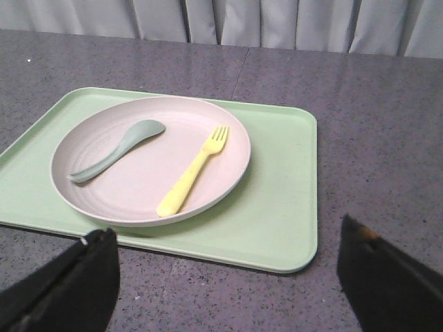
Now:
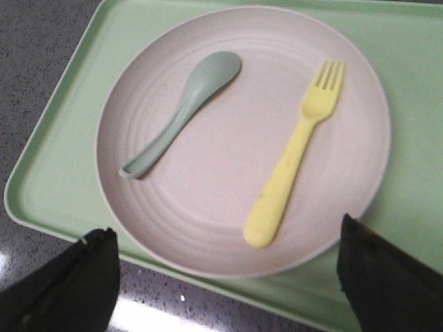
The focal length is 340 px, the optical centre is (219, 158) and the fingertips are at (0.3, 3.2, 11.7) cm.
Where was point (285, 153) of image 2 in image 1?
[189, 167]
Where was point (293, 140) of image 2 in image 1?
[195, 161]
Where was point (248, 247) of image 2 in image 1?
[159, 217]
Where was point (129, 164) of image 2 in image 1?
[75, 174]
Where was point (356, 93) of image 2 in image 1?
[236, 143]
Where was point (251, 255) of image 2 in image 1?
[161, 217]
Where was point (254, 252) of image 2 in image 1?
[163, 219]
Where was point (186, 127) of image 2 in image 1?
[122, 158]
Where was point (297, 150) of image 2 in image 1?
[197, 165]
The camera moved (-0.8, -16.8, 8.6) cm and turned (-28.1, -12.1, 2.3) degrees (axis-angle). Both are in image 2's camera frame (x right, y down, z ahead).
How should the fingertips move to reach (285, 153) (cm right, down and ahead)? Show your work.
Match in image 1: (189, 167)
Lens distortion: small
Corrected for the turn = (189, 167) rotated by (28.1, 12.1, -2.3) degrees = (260, -13)
Disparity in y = -13 - 153 = -166 px
Pixels from centre = -13 - 158 = -171 px
Depth = (focal length * move down - pixels from centre * move ahead) / disparity = (340 * (-16.8) - (-171) * 8.6) / (-166) = (-5712 - (-1470.6)) / (-166) = -4241.4 / (-166) = 25.6 cm
Right of the camera = (x - centre x) * depth / focal length = (285 - 219) * 25.6 / 340 = 5.0 cm
Down from the camera = (y - centre y) * depth / focal length = (153 - 158) * 25.6 / 340 = -0.4 cm
Offset = (right, down, depth) - fingertips = (5.0, -0.4, 25.6) - (0.3, 3.2, 11.7) = (4.7, -3.6, 13.9) cm
If I closed now, would that point be between the fingertips? no
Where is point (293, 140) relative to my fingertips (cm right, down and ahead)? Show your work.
Match in image 1: (195, 161)
Lens distortion: small
Corrected for the turn = (195, 161) rotated by (28.1, 12.1, -2.3) degrees = (267, -22)
Disparity in y = -22 - 140 = -162 px
Pixels from centre = -22 - 158 = -180 px
Depth = (focal length * move down - pixels from centre * move ahead) / disparity = (340 * (-16.8) - (-180) * 8.6) / (-162) = (-5712 - (-1548)) / (-162) = -4164 / (-162) = 25.7 cm
Right of the camera = (x - centre x) * depth / focal length = (293 - 219) * 25.7 / 340 = 5.6 cm
Down from the camera = (y - centre y) * depth / focal length = (140 - 158) * 25.7 / 340 = -1.4 cm
Offset = (right, down, depth) - fingertips = (5.6, -1.4, 25.7) - (0.3, 3.2, 11.7) = (5.3, -4.6, 14.0) cm
If I closed now, would that point be between the fingertips? no
